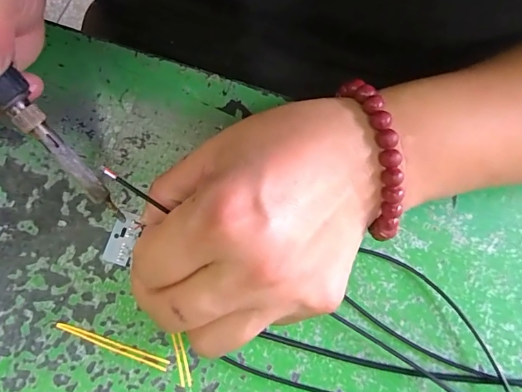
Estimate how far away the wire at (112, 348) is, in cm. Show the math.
Endpoints: (56, 324), (168, 367)
Physical size: about 5.3 cm
Apparent size = sqrt((168 - 56)^2 + (367 - 324)^2) = 120 px
Focal length: about 410 px
Distance = focal length * physical size / apparent size = 410 * 5.3 / 120 = 18.1 cm
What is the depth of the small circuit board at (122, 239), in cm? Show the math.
Endpoints: (133, 213), (114, 264)
Physical size: about 2.6 cm
Apparent size = sqrt((133 - 114)^2 + (264 - 213)^2) = 54 px
Distance = focal length * physical size / apparent size = 410 * 2.6 / 54 = 19.7 cm
